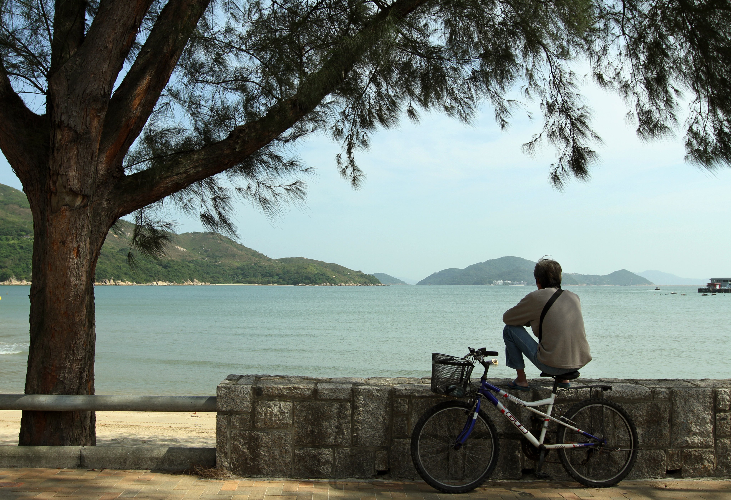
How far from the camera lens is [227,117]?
4.70 meters

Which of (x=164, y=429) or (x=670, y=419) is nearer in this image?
(x=670, y=419)

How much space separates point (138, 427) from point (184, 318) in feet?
115

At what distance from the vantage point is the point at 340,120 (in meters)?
5.05

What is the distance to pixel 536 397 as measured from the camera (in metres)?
3.21

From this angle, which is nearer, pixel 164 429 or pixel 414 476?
pixel 414 476

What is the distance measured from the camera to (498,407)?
303 cm

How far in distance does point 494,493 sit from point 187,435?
271 inches

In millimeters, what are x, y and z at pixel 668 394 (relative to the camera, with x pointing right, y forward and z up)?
(1990, 3262, -951)

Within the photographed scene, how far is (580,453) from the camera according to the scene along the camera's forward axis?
10.4 feet

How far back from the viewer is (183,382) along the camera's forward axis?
15.3 m

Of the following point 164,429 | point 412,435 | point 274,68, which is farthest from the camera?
point 164,429

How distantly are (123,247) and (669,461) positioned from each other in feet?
18.0

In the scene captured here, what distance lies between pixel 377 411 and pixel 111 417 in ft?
29.6

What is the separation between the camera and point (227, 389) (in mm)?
3195

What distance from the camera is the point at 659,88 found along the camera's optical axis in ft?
14.4

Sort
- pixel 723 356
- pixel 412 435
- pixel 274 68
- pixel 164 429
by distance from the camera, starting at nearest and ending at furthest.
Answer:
pixel 412 435
pixel 274 68
pixel 164 429
pixel 723 356

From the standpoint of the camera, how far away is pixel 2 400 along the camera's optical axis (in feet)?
11.2

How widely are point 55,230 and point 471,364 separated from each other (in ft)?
9.56

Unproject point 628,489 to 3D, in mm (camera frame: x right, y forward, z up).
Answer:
(1635, 3088, -1487)

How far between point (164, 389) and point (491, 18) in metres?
13.4

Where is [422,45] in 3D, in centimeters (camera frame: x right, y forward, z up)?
(51, 447, 184)

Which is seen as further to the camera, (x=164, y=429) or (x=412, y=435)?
(x=164, y=429)
